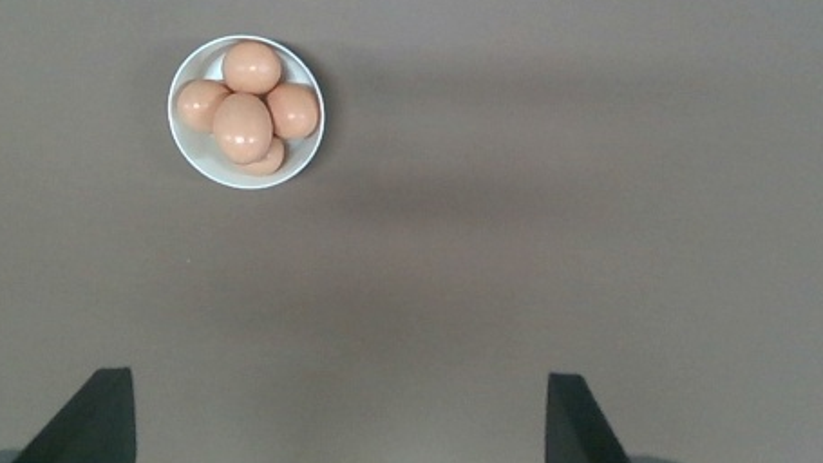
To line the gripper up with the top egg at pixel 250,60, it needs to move 9.1 cm to the left.
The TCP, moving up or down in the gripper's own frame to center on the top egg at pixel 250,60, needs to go 7.3 cm up.
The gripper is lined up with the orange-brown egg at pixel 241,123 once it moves 9.7 cm to the left and 2.7 cm up.
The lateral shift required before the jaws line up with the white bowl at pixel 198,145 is 13.8 cm to the left.
